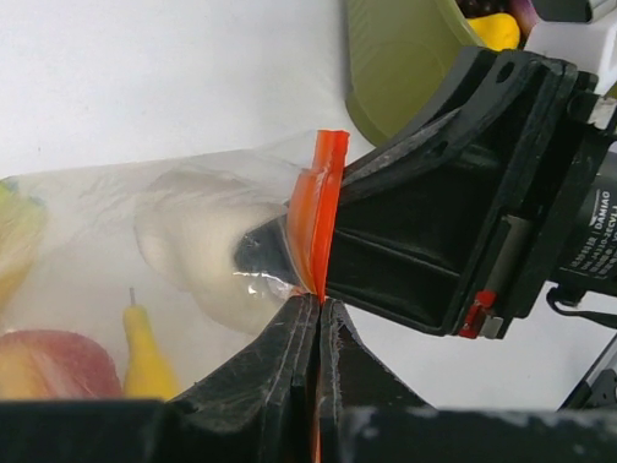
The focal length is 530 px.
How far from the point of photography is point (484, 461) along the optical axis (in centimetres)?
3.1

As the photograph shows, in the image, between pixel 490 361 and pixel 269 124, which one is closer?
pixel 269 124

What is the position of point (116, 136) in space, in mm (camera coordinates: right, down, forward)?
(-144, -71, 410)

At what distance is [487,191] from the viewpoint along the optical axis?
17.7 cm

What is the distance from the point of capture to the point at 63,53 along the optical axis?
0.413 m

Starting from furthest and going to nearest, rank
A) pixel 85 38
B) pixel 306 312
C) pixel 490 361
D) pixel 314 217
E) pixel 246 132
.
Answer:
pixel 490 361 > pixel 246 132 > pixel 85 38 > pixel 314 217 > pixel 306 312

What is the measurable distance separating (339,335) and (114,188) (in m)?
0.315

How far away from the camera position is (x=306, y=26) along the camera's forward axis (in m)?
0.580

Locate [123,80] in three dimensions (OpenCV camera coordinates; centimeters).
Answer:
(-14.7, -12.0, 43.3)

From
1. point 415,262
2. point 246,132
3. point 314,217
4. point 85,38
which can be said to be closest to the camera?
point 314,217

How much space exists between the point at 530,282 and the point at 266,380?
12.1cm

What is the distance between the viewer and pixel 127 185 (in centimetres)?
39.4

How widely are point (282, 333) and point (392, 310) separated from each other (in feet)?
0.276

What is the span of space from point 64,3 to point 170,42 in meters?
0.085

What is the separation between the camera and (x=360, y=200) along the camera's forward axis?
186 millimetres

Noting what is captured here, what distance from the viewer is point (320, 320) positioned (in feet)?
0.419

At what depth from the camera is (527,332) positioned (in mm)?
587

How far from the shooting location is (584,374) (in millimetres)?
616

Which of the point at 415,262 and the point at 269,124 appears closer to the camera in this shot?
the point at 415,262

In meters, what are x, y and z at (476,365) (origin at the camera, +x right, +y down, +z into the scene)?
(0.169, 0.135, 0.521)

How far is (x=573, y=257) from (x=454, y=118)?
0.067 m

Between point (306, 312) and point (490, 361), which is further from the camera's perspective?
point (490, 361)
